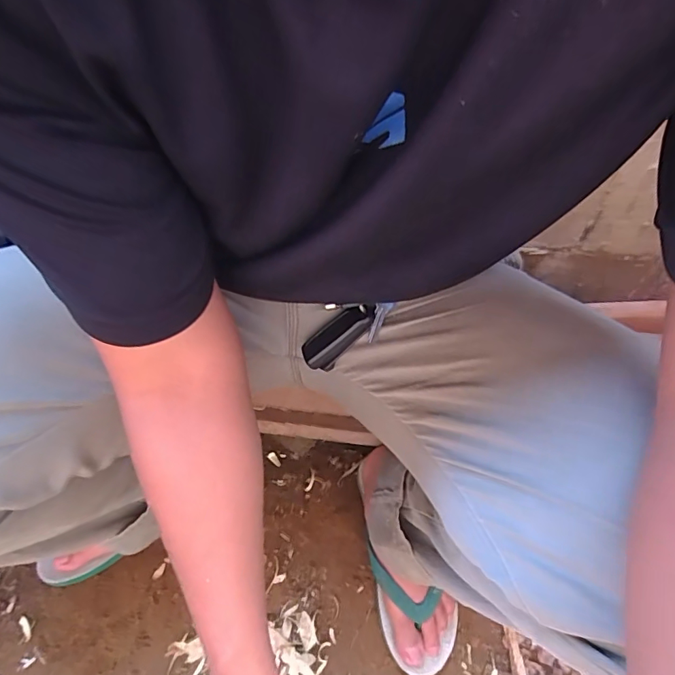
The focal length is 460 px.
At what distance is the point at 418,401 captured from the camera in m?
0.349

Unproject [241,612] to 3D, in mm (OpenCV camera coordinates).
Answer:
(-68, 193, 321)

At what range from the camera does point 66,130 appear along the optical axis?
19.1cm

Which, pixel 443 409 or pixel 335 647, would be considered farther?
pixel 335 647

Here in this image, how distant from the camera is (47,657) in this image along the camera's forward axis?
50.4cm

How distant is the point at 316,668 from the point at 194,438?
389mm

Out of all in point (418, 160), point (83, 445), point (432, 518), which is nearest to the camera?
point (418, 160)

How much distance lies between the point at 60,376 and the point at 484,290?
321mm

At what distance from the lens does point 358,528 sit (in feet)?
2.050

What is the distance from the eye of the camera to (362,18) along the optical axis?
0.168 metres

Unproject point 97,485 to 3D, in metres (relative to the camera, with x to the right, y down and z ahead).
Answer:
(-0.216, 0.133, 0.411)

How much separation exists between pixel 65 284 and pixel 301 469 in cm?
47.5

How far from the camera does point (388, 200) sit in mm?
231

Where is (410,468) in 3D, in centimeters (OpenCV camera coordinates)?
(6.1, 10.9, 38.2)

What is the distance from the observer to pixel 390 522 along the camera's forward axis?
51.2 centimetres

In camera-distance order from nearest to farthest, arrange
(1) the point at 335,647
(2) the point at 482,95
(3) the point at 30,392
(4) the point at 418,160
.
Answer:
(2) the point at 482,95, (4) the point at 418,160, (3) the point at 30,392, (1) the point at 335,647

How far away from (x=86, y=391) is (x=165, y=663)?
36.4 cm

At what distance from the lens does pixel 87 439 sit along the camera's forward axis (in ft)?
1.128

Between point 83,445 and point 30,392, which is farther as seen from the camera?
point 83,445

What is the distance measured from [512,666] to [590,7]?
65.8 centimetres

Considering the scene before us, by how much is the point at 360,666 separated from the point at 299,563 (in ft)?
0.435

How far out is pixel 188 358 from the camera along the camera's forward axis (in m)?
0.296

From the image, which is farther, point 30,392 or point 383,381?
point 383,381
